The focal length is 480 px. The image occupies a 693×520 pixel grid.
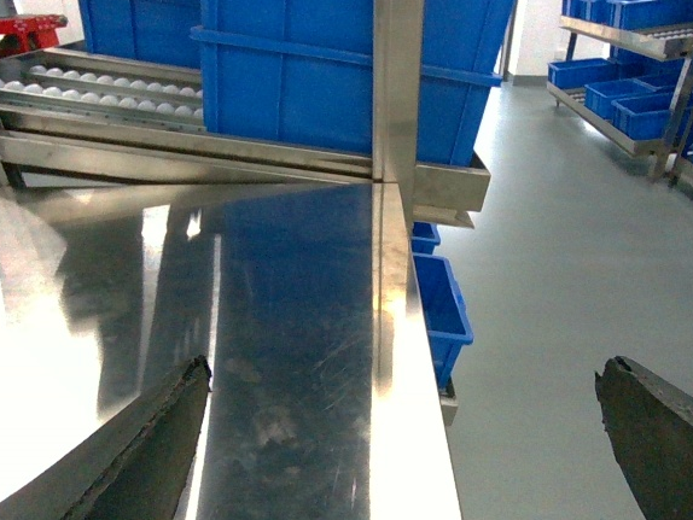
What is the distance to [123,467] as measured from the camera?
0.240 ft

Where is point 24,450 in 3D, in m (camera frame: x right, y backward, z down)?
(-0.218, -0.330, 0.130)

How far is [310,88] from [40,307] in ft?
1.614

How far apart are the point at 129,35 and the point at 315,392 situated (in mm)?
1130

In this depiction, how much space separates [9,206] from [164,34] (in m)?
0.663

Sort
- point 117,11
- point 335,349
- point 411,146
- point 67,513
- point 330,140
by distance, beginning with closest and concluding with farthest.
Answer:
point 67,513 → point 335,349 → point 411,146 → point 330,140 → point 117,11

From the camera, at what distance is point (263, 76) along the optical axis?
2.486 ft

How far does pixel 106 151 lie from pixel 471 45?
0.572 m

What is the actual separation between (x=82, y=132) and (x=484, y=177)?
0.644 m

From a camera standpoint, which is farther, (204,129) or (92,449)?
(204,129)

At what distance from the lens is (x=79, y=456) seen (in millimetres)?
72

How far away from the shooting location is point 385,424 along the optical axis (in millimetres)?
341

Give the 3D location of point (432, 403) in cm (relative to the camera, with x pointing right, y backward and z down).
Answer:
(6.5, -35.8, 10.8)

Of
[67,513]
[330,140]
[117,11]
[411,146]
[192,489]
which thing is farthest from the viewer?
[117,11]

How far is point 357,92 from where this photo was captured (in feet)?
2.483

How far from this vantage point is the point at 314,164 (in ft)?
2.546

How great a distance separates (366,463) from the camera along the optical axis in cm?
31.4

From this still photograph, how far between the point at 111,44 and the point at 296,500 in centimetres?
122.5

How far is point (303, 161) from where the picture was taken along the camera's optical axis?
0.775 metres

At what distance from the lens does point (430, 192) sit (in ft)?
2.627

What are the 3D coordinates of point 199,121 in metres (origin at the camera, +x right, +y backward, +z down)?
(-0.275, -0.913, -0.261)

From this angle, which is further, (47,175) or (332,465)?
(47,175)

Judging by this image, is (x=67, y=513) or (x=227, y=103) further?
(x=227, y=103)
